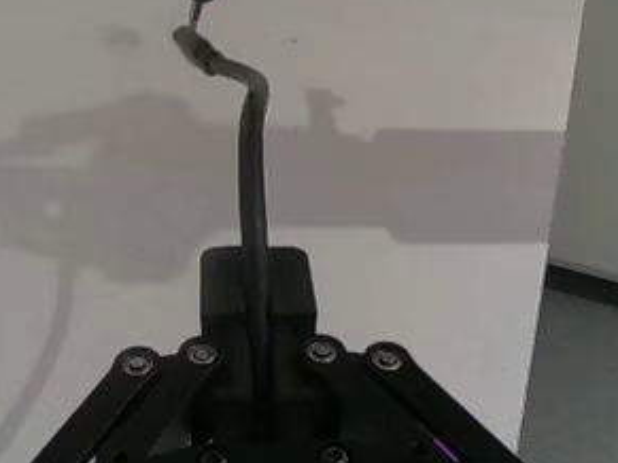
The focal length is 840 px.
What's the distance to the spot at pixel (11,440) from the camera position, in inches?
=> 10
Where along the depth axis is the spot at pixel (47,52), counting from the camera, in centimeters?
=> 37
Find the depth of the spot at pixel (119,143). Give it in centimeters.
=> 34
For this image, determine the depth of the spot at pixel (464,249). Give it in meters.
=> 0.33
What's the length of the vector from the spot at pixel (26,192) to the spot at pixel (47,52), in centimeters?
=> 9
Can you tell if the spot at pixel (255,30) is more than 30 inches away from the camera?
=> no
